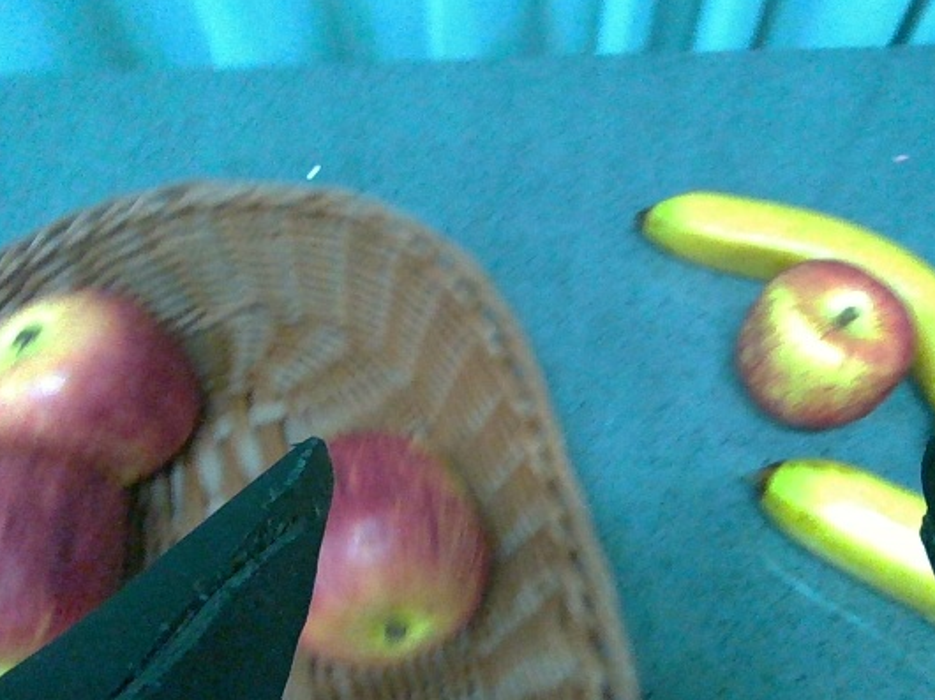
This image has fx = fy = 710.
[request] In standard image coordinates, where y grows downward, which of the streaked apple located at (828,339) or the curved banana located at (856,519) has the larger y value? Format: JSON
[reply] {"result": "the curved banana"}
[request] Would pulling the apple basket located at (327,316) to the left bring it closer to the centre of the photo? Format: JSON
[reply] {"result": "no"}
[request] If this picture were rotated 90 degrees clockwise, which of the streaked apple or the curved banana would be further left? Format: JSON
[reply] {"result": "the curved banana"}
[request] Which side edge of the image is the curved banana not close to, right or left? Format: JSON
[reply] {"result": "left"}
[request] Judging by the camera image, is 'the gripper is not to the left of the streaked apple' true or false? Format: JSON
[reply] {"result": "false"}
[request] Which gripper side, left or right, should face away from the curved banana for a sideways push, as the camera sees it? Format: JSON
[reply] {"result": "left"}
